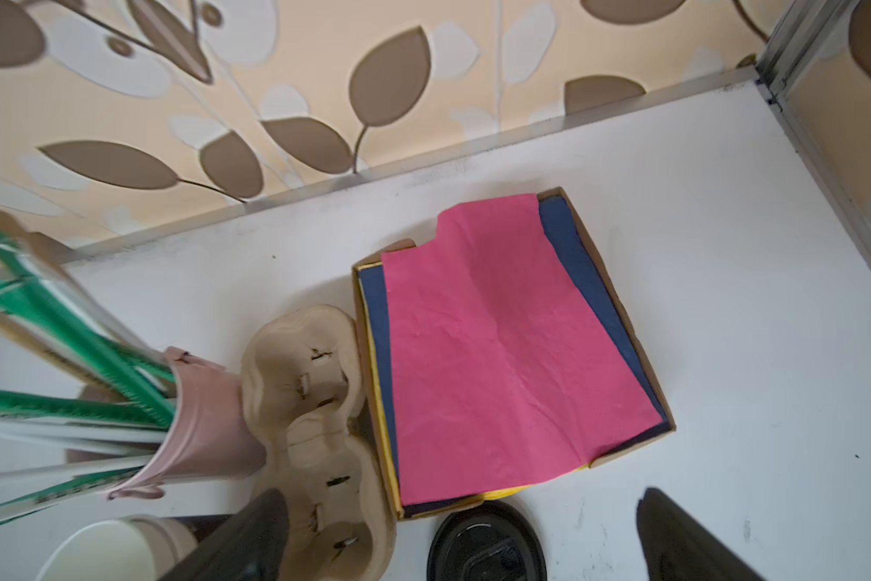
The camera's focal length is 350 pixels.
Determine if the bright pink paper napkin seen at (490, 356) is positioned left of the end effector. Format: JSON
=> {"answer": false}
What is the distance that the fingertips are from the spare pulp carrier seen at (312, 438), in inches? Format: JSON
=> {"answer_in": 8.9}
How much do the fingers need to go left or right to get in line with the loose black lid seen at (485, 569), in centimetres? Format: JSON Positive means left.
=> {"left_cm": -1.9}
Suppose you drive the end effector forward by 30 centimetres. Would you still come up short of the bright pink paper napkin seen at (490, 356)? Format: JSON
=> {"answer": false}
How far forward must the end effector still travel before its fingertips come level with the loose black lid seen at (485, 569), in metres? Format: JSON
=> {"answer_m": 0.090}
